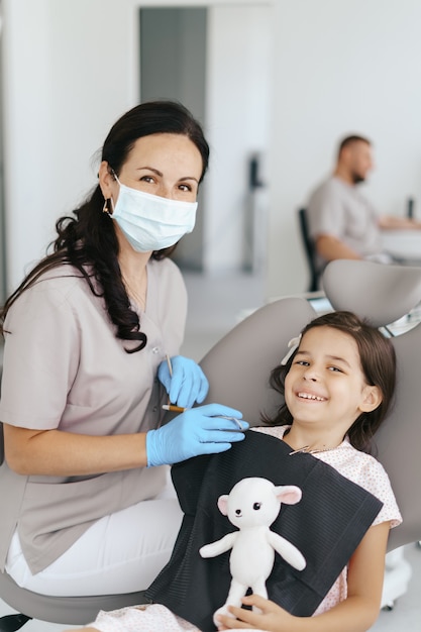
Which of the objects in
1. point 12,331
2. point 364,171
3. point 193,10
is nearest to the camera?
point 12,331

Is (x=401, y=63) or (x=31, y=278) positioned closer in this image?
(x=31, y=278)

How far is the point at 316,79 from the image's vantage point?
14.0 ft

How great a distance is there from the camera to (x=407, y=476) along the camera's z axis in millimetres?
1131

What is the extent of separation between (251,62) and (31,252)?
2522 millimetres

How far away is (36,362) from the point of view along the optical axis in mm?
1151

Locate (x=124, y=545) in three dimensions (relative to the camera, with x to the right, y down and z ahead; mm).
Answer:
(-132, 354, 1206)

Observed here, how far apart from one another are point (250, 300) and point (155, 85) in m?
1.80

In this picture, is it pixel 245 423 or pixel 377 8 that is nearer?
pixel 245 423

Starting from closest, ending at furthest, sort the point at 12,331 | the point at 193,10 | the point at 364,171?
the point at 12,331
the point at 364,171
the point at 193,10

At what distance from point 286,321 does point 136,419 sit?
307mm

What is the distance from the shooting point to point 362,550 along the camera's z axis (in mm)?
1061

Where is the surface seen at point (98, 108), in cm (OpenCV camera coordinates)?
(-64, -118, 444)

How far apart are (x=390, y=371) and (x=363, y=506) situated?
0.80 feet

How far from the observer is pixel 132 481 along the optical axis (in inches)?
50.9

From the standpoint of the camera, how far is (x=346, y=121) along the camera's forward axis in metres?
4.31

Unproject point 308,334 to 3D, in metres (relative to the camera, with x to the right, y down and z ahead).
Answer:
(0.16, 0.03, 1.24)

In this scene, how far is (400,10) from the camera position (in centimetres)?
415

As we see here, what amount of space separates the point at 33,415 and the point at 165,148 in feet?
1.53

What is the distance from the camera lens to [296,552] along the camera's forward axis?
40.9 inches

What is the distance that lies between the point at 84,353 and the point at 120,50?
3.51m

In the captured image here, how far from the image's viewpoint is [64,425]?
1.25 metres

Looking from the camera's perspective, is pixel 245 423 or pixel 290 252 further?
pixel 290 252
